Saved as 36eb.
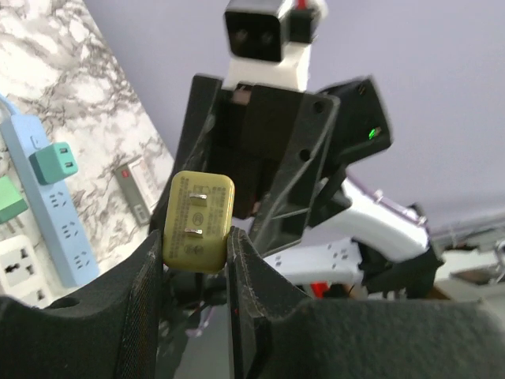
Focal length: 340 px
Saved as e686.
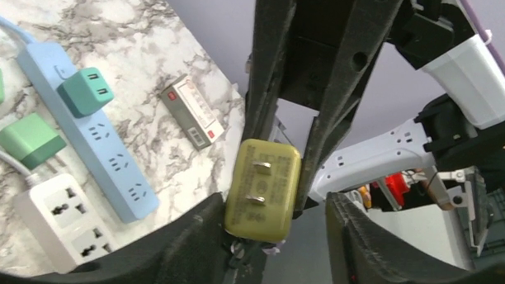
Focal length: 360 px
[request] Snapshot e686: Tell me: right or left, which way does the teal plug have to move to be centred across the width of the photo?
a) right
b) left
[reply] a)
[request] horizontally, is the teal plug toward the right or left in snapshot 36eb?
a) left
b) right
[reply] a)
